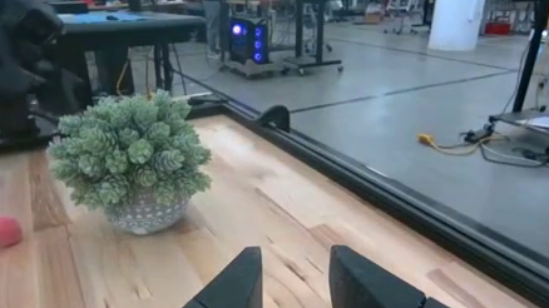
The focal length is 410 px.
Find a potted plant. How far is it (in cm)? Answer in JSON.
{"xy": [128, 155], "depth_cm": 35.6}
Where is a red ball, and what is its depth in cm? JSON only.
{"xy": [3, 225], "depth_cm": 41.4}
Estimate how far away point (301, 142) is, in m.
0.628
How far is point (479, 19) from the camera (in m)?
4.957
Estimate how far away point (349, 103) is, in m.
3.707
